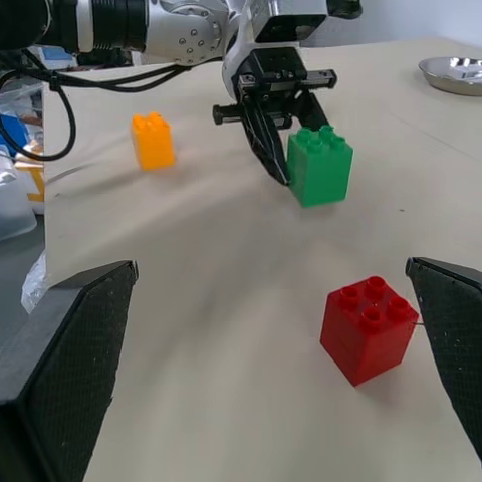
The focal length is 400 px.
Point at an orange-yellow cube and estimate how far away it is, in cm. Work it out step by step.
Pixel: (151, 131)
Edge pixels: (149, 115), (156, 168)
Apparent size = sqrt((156 - 149)^2 + (168 - 115)^2) = 53 px
Real size ≈ 4.8 cm
Depth = focal length * real size / apparent size = 400 * 4.8 / 53 = 36.2 cm
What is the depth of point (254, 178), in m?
0.359
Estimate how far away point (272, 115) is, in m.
0.338
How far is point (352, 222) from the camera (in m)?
0.304
